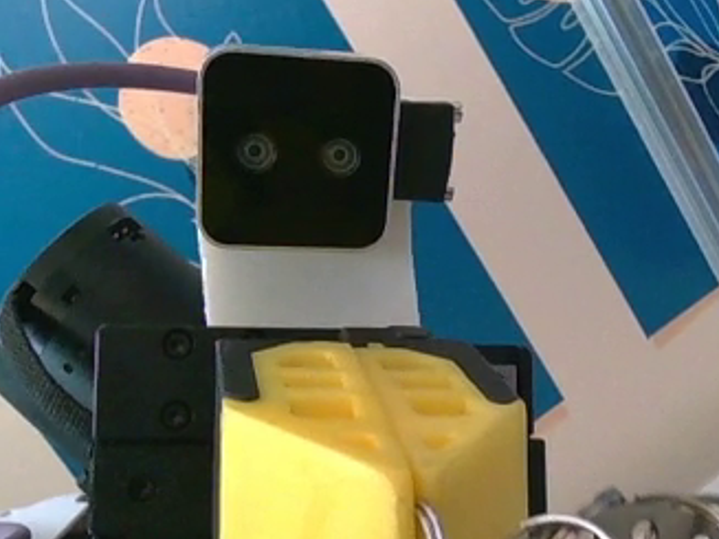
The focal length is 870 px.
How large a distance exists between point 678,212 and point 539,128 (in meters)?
0.171

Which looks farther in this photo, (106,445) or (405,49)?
(405,49)

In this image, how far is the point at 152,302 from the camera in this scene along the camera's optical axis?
0.257 metres

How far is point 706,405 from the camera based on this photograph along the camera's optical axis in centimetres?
87.7

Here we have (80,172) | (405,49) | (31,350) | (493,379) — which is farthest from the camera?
(405,49)

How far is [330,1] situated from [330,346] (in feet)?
2.183

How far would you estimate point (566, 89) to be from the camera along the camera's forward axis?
83.3 centimetres

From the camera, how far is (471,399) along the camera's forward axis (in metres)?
0.145

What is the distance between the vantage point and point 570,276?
33.10 inches

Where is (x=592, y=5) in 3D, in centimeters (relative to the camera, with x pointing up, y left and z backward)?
(25.0, -22.2, -81.9)

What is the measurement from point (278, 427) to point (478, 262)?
710mm

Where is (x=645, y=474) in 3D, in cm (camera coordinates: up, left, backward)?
(-21.1, -29.5, -86.4)

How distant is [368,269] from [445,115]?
3.9cm

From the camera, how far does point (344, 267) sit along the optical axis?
19.9 cm

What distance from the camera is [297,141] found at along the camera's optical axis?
0.189 meters

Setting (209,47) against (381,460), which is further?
(209,47)

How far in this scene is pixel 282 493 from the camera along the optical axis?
4.75 inches

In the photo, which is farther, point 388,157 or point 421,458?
point 388,157

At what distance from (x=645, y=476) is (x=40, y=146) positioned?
65.4 cm

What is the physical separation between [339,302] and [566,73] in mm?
693

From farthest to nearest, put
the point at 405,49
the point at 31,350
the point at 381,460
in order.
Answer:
1. the point at 405,49
2. the point at 31,350
3. the point at 381,460

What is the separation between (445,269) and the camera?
0.816 meters

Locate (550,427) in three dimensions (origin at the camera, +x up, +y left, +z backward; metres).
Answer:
(-0.157, -0.191, -0.842)
